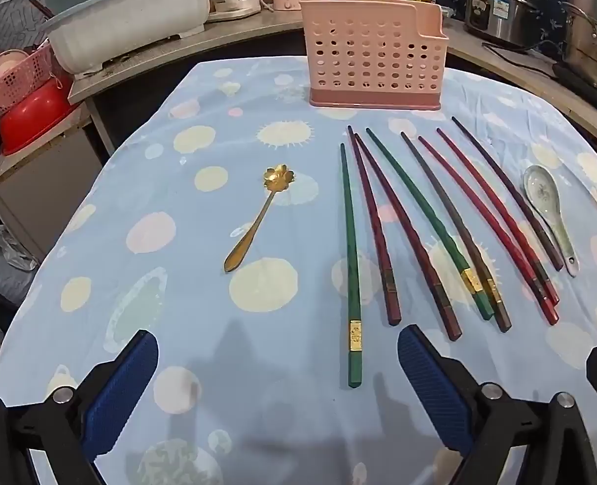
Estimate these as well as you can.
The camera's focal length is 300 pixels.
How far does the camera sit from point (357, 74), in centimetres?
It's about 33.8 centimetres away.
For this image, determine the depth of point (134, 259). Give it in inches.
Its depth is about 8.7 inches.
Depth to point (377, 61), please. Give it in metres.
It's about 0.320 metres away.
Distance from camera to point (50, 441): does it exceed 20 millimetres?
yes
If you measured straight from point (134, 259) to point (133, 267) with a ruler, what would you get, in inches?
0.4 inches
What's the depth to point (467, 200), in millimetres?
The depth is 248 millimetres.
